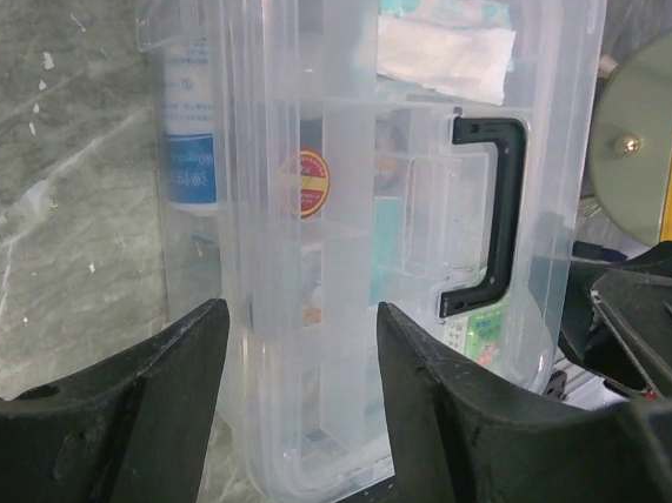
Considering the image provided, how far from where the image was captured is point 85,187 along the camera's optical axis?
8.63 inches

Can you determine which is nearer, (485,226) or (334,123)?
(334,123)

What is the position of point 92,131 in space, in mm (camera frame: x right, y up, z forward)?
(-117, 58, 216)

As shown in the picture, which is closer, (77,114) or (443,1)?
(443,1)

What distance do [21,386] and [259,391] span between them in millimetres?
146

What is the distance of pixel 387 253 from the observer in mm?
178

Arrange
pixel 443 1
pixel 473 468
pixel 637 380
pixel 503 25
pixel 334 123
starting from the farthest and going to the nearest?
pixel 637 380
pixel 503 25
pixel 443 1
pixel 334 123
pixel 473 468

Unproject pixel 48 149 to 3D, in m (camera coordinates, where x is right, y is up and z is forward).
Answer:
(-0.132, 0.047, 0.206)

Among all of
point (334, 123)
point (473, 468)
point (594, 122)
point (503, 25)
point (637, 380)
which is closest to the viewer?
point (473, 468)

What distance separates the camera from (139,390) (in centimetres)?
8.0

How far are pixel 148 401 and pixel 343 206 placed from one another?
0.10 meters

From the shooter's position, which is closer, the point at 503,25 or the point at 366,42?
the point at 366,42

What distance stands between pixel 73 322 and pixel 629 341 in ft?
0.88

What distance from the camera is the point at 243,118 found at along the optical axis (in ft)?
0.43

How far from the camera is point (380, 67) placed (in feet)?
0.52

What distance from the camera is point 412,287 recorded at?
0.19m

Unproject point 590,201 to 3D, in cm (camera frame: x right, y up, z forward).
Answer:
(29.6, 5.8, 54.4)

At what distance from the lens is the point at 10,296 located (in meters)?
0.21

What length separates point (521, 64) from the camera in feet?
0.70

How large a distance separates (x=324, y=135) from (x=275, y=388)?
8.6 centimetres

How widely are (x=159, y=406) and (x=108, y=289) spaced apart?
17.3cm

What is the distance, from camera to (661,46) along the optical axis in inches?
17.23

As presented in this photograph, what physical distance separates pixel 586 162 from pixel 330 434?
471 mm
